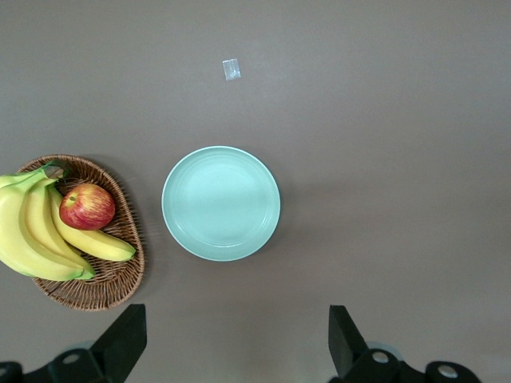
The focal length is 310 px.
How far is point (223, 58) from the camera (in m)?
0.491
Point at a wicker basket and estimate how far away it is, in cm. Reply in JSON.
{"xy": [116, 281], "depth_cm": 55.5}
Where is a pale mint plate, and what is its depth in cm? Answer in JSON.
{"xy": [220, 199], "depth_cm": 53.5}
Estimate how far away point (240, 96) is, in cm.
50.3
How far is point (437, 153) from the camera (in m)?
0.522
